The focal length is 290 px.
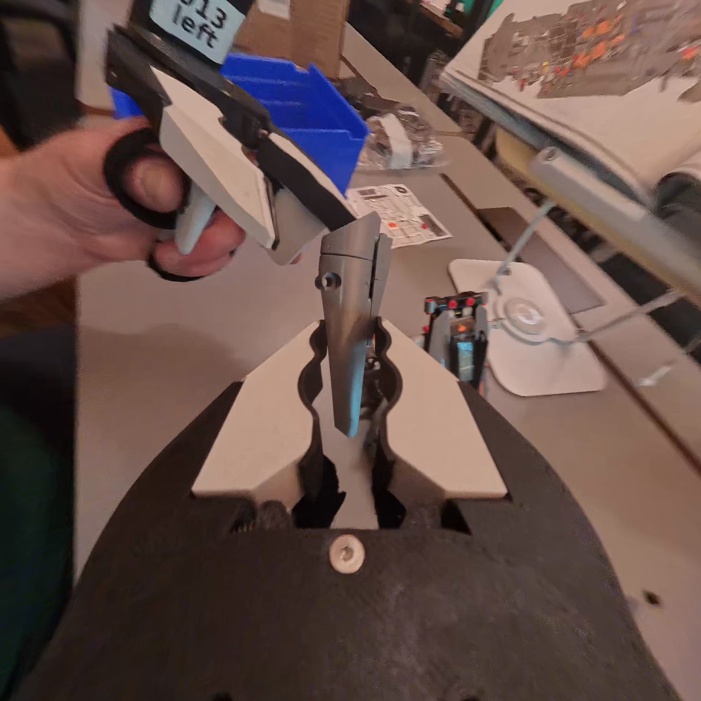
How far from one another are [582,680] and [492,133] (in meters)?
3.283

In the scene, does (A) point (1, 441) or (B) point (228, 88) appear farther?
(A) point (1, 441)

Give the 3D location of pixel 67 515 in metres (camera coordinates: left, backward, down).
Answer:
(0.200, -0.208, 0.117)

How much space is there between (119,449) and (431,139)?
66.7 centimetres

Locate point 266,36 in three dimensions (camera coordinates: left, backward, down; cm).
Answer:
(18.4, -64.7, -69.2)

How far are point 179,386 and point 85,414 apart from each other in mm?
69

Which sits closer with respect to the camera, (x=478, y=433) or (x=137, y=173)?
(x=478, y=433)

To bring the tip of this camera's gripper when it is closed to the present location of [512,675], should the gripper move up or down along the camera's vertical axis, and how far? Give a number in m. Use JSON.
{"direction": "down", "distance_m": 0.057}

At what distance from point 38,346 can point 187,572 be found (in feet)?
1.336

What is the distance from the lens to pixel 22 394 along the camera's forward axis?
10.52 inches

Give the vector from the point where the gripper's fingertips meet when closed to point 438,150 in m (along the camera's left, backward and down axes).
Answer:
(-0.166, -0.404, -0.363)

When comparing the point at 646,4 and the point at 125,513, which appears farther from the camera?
the point at 646,4

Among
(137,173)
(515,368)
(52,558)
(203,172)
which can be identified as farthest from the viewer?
(515,368)

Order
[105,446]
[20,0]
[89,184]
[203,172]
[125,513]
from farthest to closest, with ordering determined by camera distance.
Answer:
1. [20,0]
2. [105,446]
3. [89,184]
4. [203,172]
5. [125,513]

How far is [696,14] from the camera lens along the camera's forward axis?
22.2 centimetres

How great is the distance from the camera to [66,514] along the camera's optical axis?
207 millimetres

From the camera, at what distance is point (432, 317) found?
8.26 inches

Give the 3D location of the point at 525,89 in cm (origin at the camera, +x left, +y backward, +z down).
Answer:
(-16.3, -27.5, -24.3)

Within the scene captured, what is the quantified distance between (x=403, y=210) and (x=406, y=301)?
206 mm

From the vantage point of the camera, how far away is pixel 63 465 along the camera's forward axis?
226mm

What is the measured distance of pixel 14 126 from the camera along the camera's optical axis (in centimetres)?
62.9

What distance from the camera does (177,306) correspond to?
1.013 feet

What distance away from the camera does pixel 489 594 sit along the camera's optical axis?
0.148ft

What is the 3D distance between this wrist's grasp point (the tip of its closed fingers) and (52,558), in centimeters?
24.0

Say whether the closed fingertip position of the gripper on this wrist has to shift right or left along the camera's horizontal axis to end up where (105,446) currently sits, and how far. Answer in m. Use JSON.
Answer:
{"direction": "left", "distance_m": 0.193}

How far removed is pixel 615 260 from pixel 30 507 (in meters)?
1.408

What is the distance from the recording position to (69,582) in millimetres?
190
